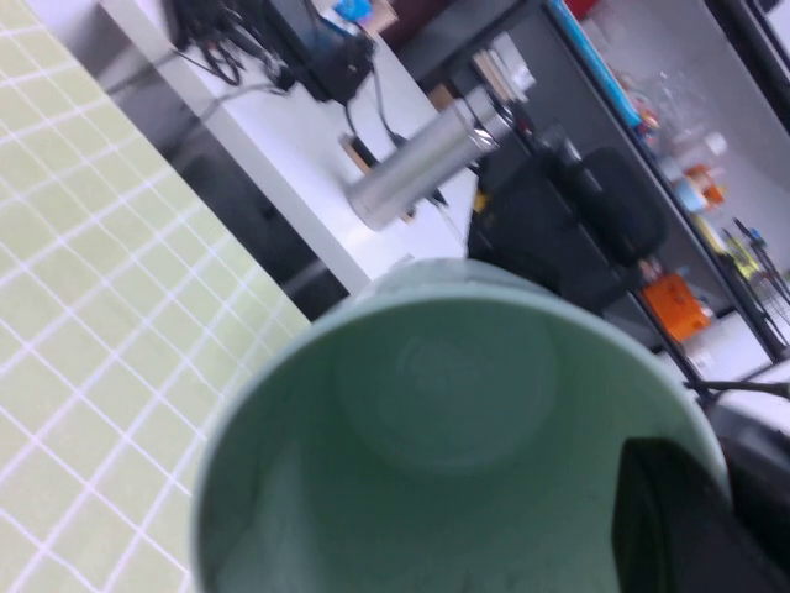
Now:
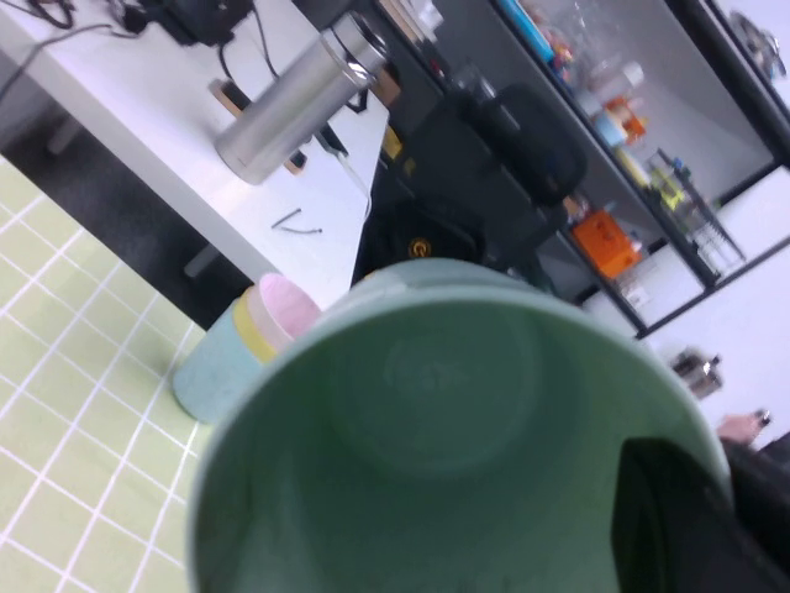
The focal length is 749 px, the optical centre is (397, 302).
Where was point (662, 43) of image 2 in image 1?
[746, 117]
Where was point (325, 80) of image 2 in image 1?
[453, 144]
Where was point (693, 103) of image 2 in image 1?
[773, 176]
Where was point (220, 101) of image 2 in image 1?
[347, 154]
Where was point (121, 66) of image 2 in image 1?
[276, 120]
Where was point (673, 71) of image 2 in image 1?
[755, 143]
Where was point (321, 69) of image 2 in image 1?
[451, 134]
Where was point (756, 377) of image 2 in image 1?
out of view
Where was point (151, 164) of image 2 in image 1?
[299, 209]
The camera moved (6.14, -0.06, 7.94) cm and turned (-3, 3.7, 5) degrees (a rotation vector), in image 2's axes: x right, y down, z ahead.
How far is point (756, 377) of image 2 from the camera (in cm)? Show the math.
In image 1: out of view, so can't triangulate
Depth ≈ 247.2 cm
